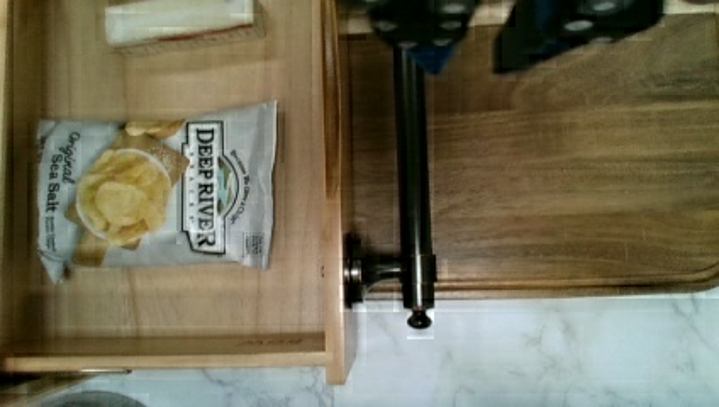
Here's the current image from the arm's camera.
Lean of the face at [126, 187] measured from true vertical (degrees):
81
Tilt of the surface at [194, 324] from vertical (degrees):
86
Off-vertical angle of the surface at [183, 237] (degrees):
76
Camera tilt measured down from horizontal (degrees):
84
